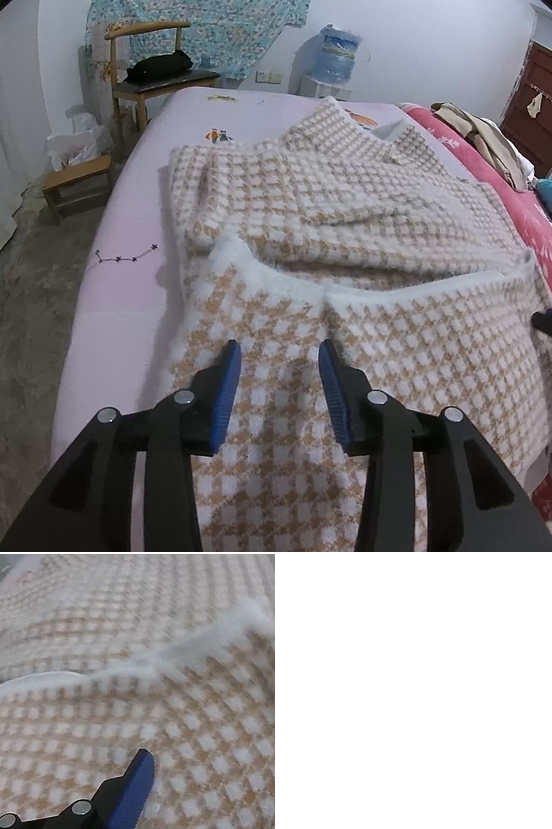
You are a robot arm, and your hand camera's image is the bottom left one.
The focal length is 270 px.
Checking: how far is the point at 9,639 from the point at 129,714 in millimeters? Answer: 138 millimetres
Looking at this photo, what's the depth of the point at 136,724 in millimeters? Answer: 123 millimetres
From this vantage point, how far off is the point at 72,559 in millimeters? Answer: 283 millimetres
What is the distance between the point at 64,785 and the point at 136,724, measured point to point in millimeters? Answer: 45 millimetres
